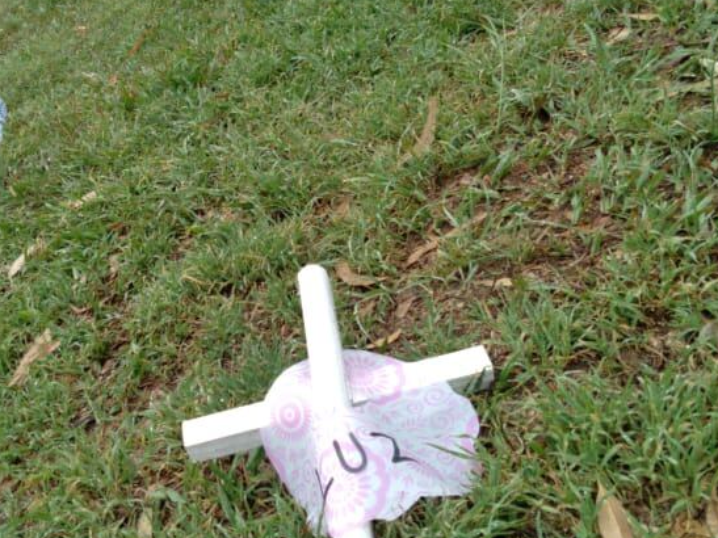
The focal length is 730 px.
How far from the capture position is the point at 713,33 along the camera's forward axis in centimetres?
236

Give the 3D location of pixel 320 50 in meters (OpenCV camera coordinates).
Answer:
(-0.17, -0.96, 3.18)

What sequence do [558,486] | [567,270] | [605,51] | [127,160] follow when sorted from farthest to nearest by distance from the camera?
[127,160] > [605,51] > [567,270] > [558,486]

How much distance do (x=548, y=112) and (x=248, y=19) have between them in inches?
78.2

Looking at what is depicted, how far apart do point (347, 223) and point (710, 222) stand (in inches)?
36.9

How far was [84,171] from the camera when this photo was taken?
3033mm

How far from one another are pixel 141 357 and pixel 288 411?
723 millimetres

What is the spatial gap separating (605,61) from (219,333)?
148cm

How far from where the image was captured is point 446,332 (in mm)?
1875

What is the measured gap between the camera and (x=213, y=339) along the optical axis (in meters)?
2.04

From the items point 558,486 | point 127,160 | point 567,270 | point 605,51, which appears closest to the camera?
point 558,486

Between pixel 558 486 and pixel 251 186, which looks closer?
pixel 558 486

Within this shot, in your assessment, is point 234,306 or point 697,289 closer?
point 697,289

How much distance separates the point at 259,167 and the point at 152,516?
1.36m

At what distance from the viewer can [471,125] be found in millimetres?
2403

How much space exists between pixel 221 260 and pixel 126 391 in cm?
50

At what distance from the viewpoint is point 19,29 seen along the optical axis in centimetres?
581

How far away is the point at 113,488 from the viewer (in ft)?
5.63

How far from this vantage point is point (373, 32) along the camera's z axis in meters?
3.16

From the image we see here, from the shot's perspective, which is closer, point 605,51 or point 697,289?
point 697,289

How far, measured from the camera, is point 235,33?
3604 millimetres

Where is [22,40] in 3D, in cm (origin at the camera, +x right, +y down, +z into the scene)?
(-268, -184, 541)

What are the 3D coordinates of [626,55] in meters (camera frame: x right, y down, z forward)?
(0.83, -0.68, 2.47)
